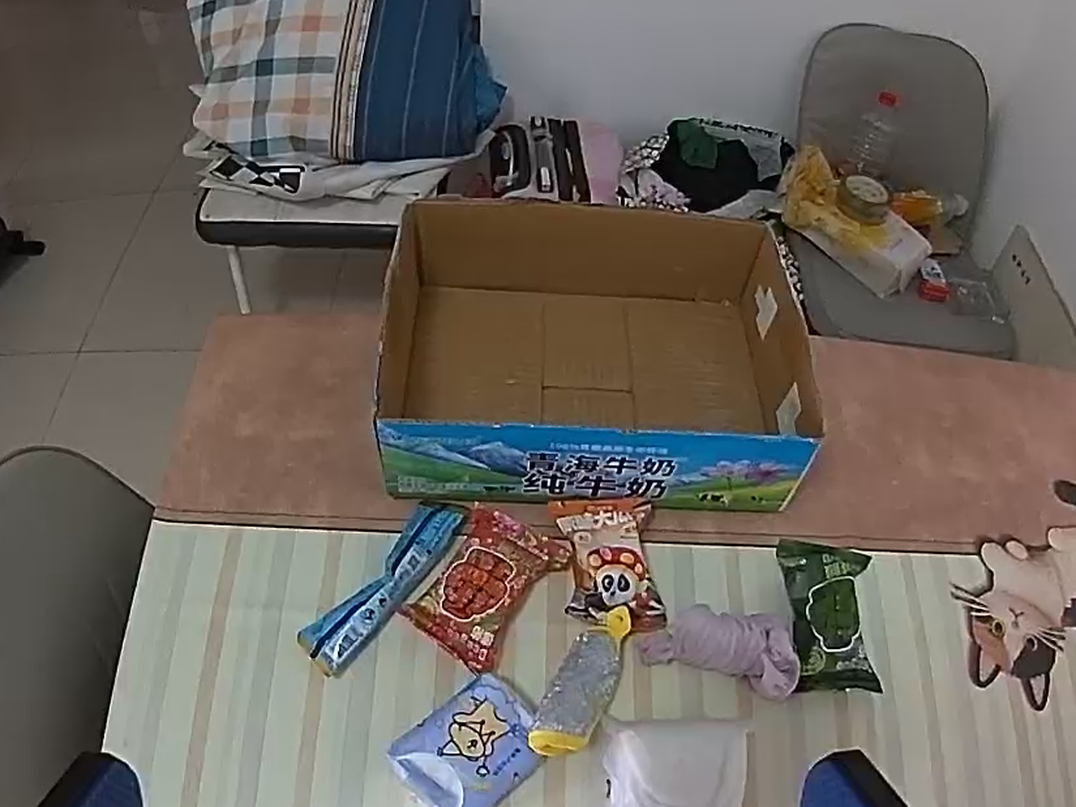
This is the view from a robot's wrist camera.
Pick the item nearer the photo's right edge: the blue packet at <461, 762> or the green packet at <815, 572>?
the green packet
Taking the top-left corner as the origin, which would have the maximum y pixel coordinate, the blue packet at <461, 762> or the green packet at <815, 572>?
the blue packet
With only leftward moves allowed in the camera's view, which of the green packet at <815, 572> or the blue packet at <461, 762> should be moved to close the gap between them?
the green packet
